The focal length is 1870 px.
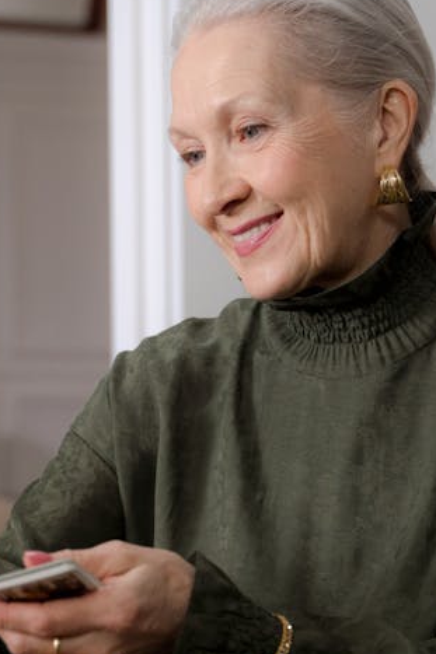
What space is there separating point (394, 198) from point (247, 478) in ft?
0.98

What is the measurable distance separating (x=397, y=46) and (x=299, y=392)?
34 cm

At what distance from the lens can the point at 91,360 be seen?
286 inches

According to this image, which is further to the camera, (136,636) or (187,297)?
(187,297)

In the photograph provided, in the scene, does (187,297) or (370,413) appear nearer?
(370,413)

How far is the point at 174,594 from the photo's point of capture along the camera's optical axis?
4.67ft

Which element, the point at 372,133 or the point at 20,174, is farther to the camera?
the point at 20,174

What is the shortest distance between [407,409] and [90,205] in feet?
18.4

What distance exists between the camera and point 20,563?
1.77m

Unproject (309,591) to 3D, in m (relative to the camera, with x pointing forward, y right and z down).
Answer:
(1.72, 0.08, 0.24)

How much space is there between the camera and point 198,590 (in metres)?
1.44

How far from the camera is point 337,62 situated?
176cm

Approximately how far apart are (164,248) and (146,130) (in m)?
0.16

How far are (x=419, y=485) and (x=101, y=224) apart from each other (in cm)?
566

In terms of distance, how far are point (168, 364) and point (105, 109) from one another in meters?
5.47

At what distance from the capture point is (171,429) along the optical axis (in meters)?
1.83

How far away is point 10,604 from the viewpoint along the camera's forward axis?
1.39m

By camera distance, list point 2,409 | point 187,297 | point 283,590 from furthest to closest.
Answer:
point 2,409, point 187,297, point 283,590

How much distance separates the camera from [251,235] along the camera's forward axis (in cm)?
177

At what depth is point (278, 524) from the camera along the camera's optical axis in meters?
1.75

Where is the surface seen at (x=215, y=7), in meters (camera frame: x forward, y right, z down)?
(1.78, 0.00, -0.30)

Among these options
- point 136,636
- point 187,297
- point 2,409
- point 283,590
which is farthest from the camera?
point 2,409

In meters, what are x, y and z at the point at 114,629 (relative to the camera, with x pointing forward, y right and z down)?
(1.39, -0.08, 0.23)
